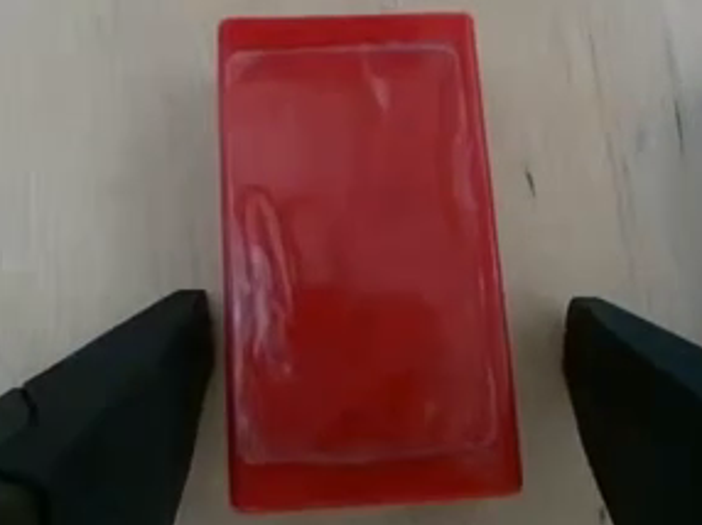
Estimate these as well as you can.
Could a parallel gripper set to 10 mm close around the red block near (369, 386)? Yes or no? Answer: no
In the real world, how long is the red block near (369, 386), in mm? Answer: 57
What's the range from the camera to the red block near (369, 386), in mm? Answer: 89
